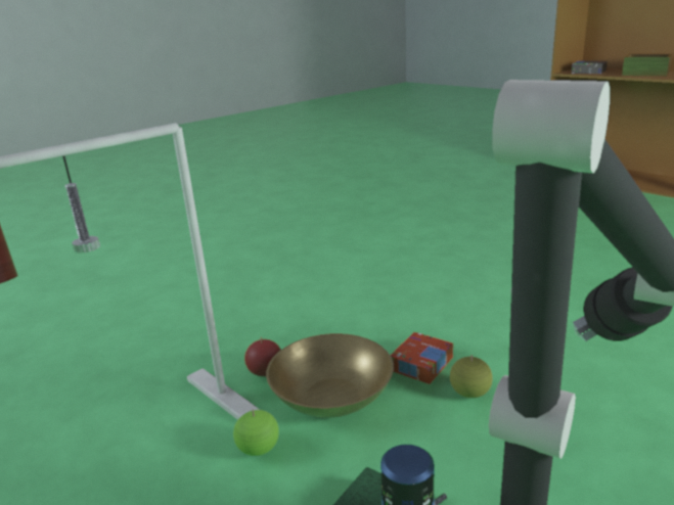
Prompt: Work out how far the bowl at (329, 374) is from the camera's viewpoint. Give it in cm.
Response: 91.4 centimeters

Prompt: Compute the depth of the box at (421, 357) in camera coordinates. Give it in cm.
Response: 90.1 centimeters

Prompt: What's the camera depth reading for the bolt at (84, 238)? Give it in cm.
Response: 66.6 centimeters

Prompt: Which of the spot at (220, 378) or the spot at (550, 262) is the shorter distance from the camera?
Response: the spot at (550, 262)

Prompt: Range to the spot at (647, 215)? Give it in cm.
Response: 46.8 centimeters

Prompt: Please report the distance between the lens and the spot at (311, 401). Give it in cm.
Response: 85.8 centimeters

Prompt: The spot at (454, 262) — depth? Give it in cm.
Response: 128.5 centimeters

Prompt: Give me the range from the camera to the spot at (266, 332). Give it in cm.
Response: 105.5 centimeters

